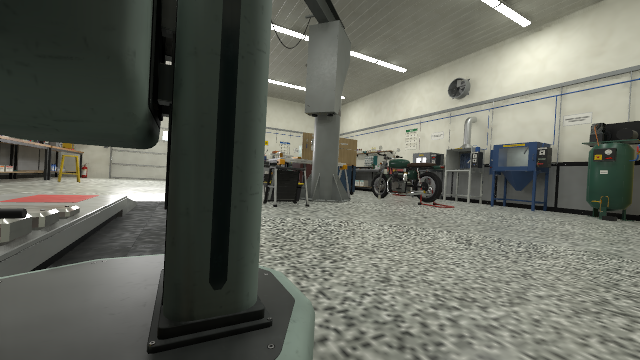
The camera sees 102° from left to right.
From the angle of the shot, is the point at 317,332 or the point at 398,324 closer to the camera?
the point at 317,332

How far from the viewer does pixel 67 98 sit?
0.717 ft

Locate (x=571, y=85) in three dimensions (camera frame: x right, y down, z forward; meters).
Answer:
(5.151, -1.936, 5.379)

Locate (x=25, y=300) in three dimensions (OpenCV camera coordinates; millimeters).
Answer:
(-384, 157, 342)

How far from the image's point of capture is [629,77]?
4682mm

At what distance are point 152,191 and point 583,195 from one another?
8372 millimetres

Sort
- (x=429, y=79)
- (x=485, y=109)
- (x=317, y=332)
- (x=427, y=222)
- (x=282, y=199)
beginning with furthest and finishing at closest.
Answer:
(x=429, y=79) > (x=485, y=109) > (x=282, y=199) > (x=427, y=222) > (x=317, y=332)

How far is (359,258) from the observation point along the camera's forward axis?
144.2 cm

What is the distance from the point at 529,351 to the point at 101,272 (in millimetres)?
1003

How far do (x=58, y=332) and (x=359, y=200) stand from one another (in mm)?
5530

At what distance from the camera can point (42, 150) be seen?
776.9 cm

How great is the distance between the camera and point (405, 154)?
926.6 centimetres

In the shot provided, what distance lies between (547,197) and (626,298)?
5.807m

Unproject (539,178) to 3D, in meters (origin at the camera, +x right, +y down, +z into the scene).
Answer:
(4.829, -0.033, 5.777)

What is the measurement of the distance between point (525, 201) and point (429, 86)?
4.489 m

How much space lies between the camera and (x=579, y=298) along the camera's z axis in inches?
41.83

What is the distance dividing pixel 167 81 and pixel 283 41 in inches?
309.90

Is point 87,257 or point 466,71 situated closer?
point 87,257

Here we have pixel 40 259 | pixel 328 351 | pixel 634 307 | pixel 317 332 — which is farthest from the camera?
pixel 634 307

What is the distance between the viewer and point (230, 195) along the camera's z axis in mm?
295

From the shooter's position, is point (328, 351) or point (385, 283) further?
point (385, 283)

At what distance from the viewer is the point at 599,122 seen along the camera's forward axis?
4.992 meters

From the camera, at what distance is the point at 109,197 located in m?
2.029
